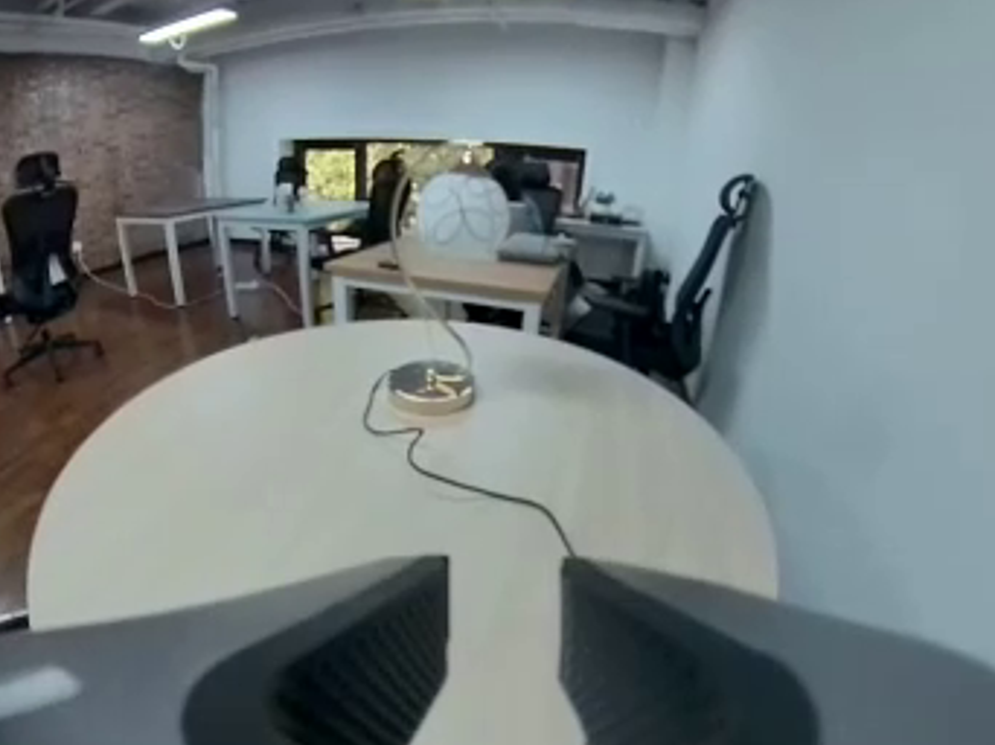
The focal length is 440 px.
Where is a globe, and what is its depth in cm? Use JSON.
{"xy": [458, 210], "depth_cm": 54.0}
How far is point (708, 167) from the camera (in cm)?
223.6
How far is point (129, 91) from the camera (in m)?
3.574
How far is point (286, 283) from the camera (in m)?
3.803
